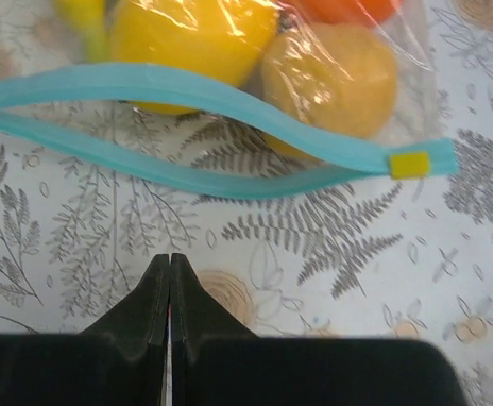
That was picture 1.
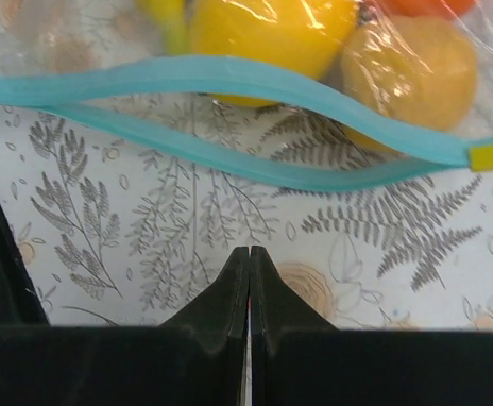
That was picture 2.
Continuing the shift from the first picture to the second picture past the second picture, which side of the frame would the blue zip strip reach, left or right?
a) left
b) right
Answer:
b
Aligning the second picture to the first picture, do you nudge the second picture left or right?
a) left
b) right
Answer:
a
